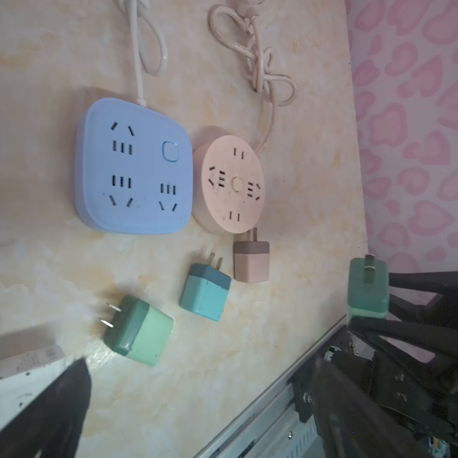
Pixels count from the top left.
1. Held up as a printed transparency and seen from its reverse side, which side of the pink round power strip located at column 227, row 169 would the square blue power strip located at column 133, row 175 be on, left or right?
Right
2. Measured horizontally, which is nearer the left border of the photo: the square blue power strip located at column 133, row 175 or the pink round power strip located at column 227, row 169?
The square blue power strip
